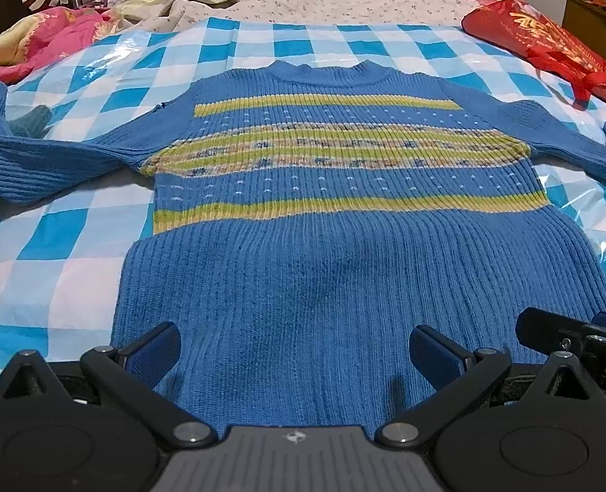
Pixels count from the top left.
1. Judge whether the blue ribbed sweater at 330,219 lies more than 10 cm away from the camera. Answer yes or no.
yes
2. Who is nearer to the camera, the spot at pixel 210,217 or the red bag?
The spot at pixel 210,217.
3. i need the depth for the spot at pixel 18,390
Round it.
7 cm, roughly.
4. Let me know the depth of the spot at pixel 60,126. Round it.
Close to 35 cm.
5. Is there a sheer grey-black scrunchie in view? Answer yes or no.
no
